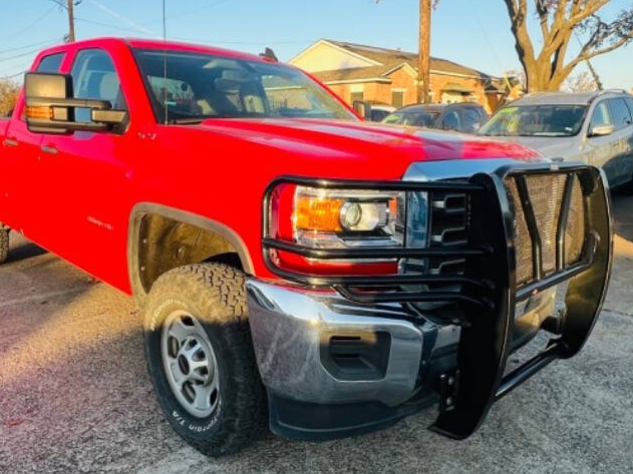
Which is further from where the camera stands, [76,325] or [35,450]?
[76,325]

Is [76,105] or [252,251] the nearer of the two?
[252,251]

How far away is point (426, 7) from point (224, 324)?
13.7 metres

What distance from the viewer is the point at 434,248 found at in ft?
6.34

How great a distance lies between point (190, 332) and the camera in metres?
2.39

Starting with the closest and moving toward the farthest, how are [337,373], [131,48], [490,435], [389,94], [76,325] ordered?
[337,373] → [490,435] → [131,48] → [76,325] → [389,94]

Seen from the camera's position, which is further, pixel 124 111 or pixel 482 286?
pixel 124 111

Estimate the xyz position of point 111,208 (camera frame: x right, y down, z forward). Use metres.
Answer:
(-1.07, -0.14, 2.92)

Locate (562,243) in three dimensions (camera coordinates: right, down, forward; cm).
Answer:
(106, 3, 246)

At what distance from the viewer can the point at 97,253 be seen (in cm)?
317

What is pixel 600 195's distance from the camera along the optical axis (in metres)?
2.65

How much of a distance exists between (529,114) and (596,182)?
6347mm

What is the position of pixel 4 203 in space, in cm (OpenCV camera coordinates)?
(-250, -26, 445)

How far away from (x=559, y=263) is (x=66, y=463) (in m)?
2.27

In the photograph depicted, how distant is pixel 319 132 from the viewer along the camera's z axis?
242 cm

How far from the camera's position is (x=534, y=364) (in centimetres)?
238

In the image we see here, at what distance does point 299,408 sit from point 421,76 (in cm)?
1376

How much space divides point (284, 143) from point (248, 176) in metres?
0.22

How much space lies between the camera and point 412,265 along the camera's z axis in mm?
1939

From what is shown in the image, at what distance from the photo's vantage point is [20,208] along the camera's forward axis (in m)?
4.12

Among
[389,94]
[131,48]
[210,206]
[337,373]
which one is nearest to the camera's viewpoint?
[337,373]

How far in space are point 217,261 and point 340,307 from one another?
886 mm

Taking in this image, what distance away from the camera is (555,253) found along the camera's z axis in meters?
2.43
